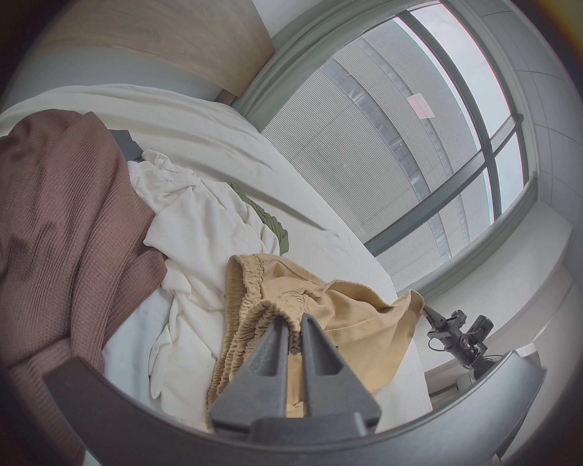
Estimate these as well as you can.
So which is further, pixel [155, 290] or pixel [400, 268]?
Pixel [400, 268] sits farther back.
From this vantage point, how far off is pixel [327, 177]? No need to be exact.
It's about 44 inches away.
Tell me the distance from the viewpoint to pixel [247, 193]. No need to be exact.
Estimated at 14 inches.
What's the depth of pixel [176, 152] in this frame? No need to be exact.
It's roughly 9 inches from the lens.
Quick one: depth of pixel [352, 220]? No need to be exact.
It's 51 inches away.
